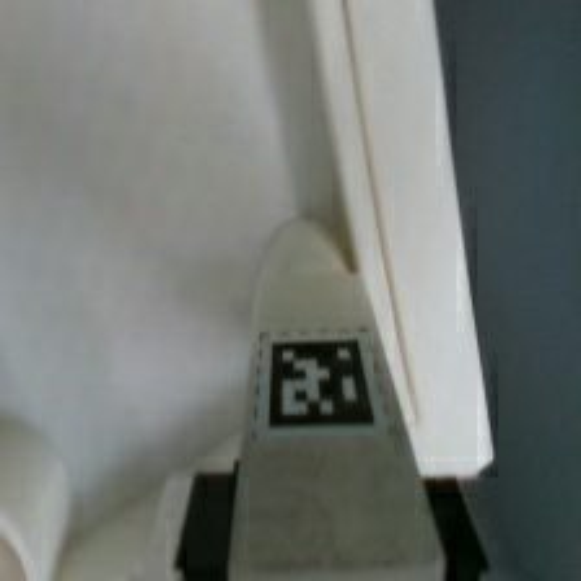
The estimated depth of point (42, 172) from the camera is 131mm.
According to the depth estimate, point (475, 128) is 141mm from the camera.
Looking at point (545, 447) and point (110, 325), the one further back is point (545, 447).
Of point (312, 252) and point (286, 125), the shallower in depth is point (312, 252).
